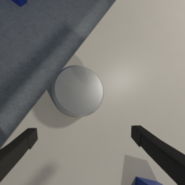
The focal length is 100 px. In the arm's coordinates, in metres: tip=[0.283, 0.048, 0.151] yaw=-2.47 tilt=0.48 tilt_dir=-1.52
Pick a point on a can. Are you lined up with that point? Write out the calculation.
Can: at (77, 91)
Where the gripper would land: (71, 127)
Offset right in the image ≈ 0.002 m
Offset up in the image ≈ 0.055 m
Image right, in the arm's axes = (cos(yaw), sin(yaw)) = (cos(-2.47), sin(-2.47)) = (-0.783, -0.622)
Image up, in the arm's axes = (-sin(yaw), cos(yaw)) = (0.622, -0.783)
Move = offset right × image right + offset up × image up = 0.002 × (-0.783, -0.622) + 0.055 × (0.622, -0.783) = (0.033, -0.044) m
Goal = tip + move = (0.283, 0.048) + (0.033, -0.044) = (0.316, 0.004) m
Length of the move = √(0.033² + (-0.044)²) = 0.055 m
Lined up (within 0.02 m)? 0.055 ≥ 0.02, so no
